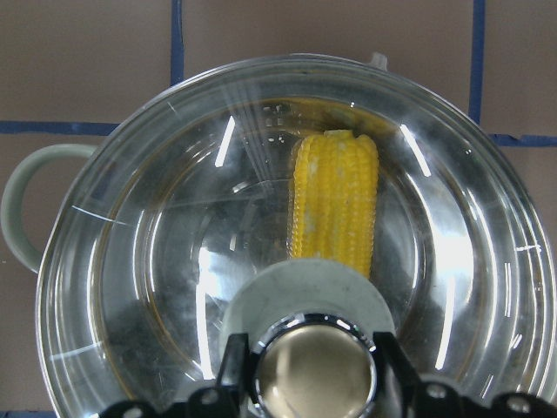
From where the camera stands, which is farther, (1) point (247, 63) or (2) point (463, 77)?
(2) point (463, 77)

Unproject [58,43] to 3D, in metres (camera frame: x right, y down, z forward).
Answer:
(-0.170, -0.127, 0.310)

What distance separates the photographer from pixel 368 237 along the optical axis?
239 mm

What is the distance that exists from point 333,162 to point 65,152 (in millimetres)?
139

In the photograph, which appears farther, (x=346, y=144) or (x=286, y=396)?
(x=346, y=144)

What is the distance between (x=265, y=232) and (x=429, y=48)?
197mm

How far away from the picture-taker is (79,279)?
0.201 metres

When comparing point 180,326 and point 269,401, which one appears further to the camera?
point 180,326

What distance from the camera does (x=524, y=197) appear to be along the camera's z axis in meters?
0.191

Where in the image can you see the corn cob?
(336, 204)

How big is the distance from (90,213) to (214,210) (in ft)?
0.310

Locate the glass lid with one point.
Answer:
(165, 260)

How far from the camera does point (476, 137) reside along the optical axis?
0.633 feet

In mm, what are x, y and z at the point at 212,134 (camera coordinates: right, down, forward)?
(-37, -41, 223)

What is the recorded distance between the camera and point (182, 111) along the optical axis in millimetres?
194

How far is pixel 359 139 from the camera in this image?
23.3 centimetres

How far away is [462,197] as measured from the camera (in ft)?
0.705

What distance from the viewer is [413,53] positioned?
32.1cm

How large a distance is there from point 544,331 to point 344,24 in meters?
0.250
